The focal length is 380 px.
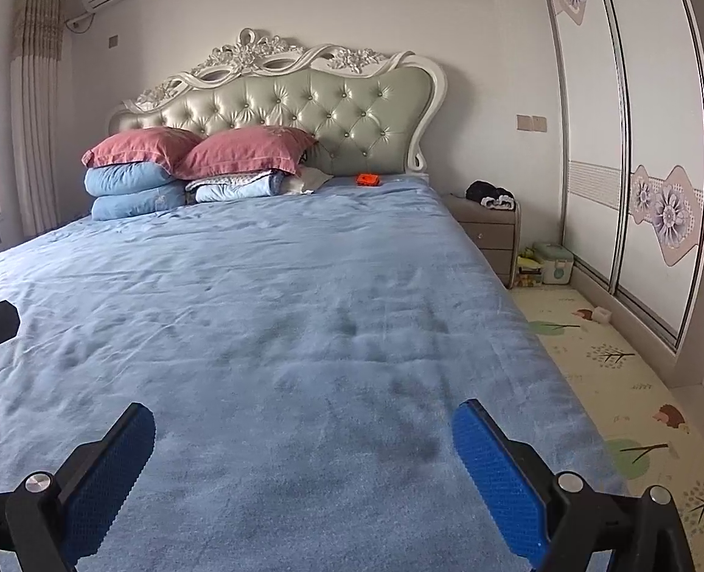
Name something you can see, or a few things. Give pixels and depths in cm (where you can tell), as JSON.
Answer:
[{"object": "nightstand", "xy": [489, 235], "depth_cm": 175.7}, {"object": "patterned mat", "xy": [669, 440]}, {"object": "sliding wardrobe", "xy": [626, 134]}, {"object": "small box", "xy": [553, 262], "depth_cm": 186.7}]

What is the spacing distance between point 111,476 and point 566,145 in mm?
2388

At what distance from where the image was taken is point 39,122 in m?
1.58

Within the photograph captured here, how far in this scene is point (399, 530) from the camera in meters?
0.17

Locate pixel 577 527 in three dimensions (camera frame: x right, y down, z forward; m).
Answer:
(0.047, 0.046, 0.053)

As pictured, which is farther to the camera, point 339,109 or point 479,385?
point 339,109

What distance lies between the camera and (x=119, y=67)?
188.5 cm

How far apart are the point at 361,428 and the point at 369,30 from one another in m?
2.17

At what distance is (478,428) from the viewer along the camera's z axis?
9.9cm

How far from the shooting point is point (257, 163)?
5.116 ft

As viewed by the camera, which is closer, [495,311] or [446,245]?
[495,311]

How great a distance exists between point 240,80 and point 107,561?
2244mm

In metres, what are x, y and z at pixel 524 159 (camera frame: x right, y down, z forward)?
(1.029, -0.740, 1.948)

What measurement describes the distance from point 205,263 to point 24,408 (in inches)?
17.91

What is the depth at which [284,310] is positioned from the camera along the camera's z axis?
1.492ft

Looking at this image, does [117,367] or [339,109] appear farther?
[339,109]

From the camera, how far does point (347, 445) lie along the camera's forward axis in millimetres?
237

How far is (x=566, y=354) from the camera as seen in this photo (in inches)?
48.66
